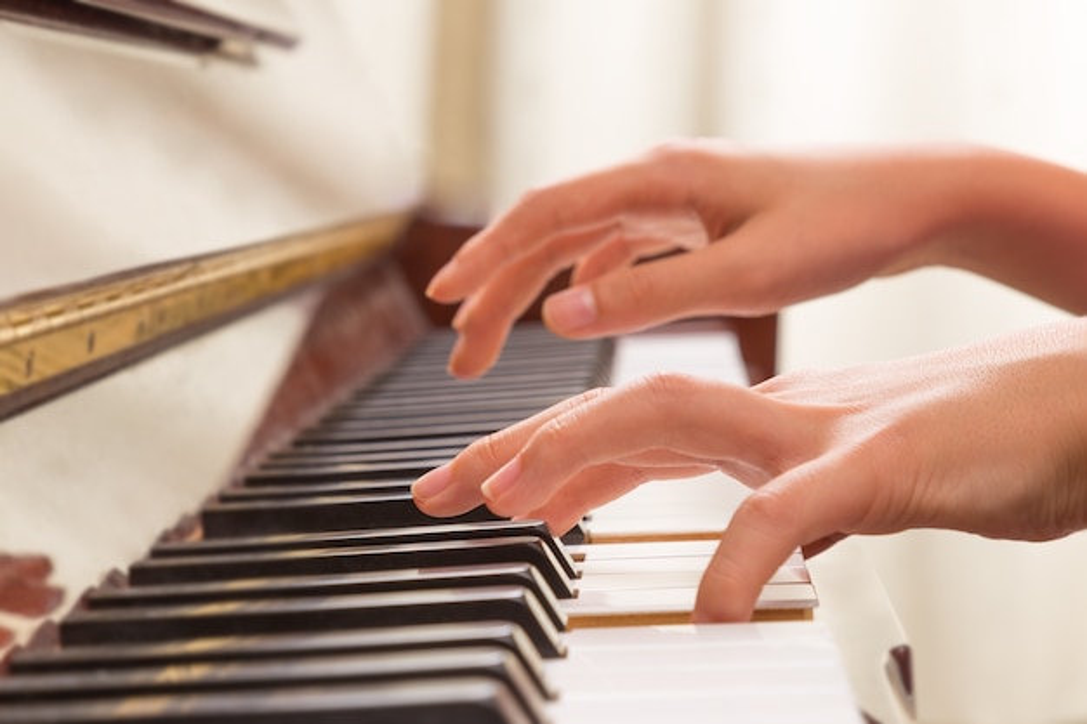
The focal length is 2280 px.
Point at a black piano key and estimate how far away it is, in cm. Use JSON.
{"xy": [289, 648], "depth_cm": 39.5}
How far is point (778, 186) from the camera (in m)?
0.588
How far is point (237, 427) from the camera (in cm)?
56.5
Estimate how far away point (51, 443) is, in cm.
46.1
